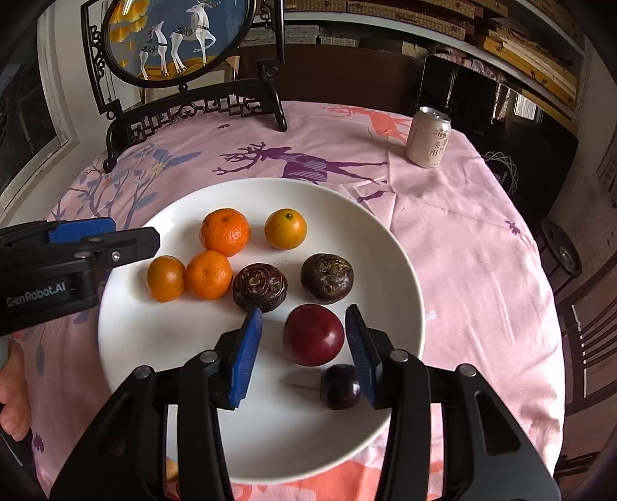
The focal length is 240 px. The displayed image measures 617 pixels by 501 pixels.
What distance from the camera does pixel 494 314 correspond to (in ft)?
0.559

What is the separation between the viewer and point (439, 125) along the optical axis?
0.269 meters

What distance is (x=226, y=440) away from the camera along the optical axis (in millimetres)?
112

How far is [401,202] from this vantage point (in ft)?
0.832

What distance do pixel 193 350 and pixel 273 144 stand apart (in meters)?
0.316

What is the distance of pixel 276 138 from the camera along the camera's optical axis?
1.199 ft

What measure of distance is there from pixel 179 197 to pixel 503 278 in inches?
15.51

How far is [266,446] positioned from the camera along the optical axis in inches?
4.33

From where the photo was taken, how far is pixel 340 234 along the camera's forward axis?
21.2 centimetres

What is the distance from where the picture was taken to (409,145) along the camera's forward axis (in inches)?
12.84

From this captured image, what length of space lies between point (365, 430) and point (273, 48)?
125.3 cm

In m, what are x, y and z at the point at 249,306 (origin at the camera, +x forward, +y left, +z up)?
(0.165, 0.040, -0.040)

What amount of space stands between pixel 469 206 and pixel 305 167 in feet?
0.748

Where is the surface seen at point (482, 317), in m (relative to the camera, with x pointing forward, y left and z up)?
(0.171, -0.166, -0.062)

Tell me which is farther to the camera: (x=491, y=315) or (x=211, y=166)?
(x=211, y=166)

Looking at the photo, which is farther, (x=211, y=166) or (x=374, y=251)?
(x=211, y=166)

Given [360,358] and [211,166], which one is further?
[211,166]

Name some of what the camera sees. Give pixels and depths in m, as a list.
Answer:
- dark red plum [313, 334]: 0.127 m
- drink can [428, 137]: 0.287 m
- small dark plum [341, 386]: 0.121 m
- yellow kumquat [285, 229]: 0.189 m
- plate [154, 347]: 0.150 m
